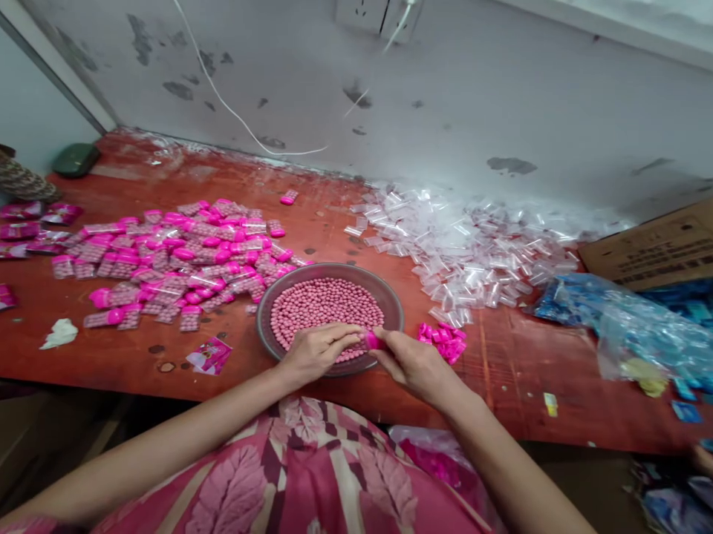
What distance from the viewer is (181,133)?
728 millimetres

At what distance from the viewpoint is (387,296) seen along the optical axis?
20.76 inches

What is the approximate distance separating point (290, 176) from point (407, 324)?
0.727 m

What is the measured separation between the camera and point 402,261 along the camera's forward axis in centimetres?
69.8

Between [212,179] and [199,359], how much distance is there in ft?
2.205

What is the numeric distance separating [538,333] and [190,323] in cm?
92.3

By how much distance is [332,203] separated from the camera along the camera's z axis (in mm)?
751

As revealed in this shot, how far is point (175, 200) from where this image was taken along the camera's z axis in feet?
2.118

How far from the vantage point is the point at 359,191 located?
0.805m

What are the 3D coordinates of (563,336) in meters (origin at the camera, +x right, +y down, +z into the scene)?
(0.618, 0.276, 0.728)

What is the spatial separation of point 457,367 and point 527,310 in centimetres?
33.9

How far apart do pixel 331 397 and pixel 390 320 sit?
256 mm

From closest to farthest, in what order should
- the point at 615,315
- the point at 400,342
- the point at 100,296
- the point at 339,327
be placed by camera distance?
the point at 400,342 < the point at 339,327 < the point at 100,296 < the point at 615,315

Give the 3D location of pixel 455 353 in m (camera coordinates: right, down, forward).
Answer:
(0.239, 0.279, 0.578)

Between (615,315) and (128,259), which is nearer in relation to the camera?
(128,259)

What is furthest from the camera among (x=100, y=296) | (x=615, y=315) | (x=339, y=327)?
(x=615, y=315)

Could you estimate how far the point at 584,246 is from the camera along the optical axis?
2.973 ft

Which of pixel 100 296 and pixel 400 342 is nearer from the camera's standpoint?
pixel 400 342

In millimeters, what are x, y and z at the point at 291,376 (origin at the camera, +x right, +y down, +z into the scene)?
(-75, 165, 261)

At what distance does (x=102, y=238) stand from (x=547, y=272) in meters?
1.276

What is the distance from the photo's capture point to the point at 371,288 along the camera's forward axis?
559mm

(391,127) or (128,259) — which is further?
(391,127)

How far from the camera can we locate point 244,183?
2.339 ft
